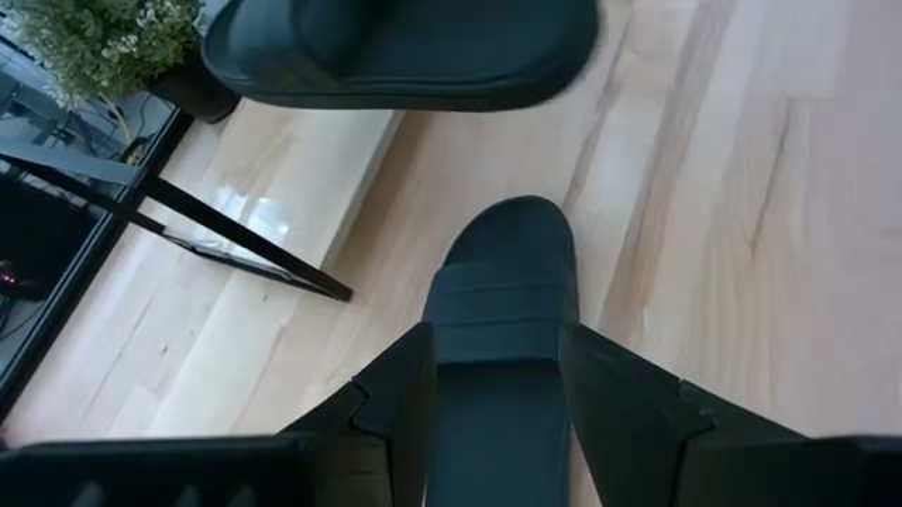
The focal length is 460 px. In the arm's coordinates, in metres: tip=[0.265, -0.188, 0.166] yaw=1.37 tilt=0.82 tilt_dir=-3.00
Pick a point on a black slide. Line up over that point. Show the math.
Black slide: pixel (437, 55)
Spot straight below the gripper: (578, 407)
Offset right in the picture ~ -0.037 m
Offset up in the picture ~ 0.156 m
Picture right, in the arm's axes = (cos(yaw), sin(yaw)) = (cos(1.37), sin(1.37)) = (0.199, 0.980)
Picture up, in the arm's axes = (-sin(yaw), cos(yaw)) = (-0.980, 0.199)
Move = offset right * picture right + offset up * picture up = -0.037 * (0.199, 0.980) + 0.156 * (-0.980, 0.199) = (-0.160, -0.005) m
Goal = tip + move = (0.265, -0.188) + (-0.160, -0.005) = (0.105, -0.193) m
Length of the move = sqrt((-0.160)**2 + (-0.005)**2) = 0.160 m
Lined up to begin with (within 0.02 m)? 0.160 >= 0.02, so no
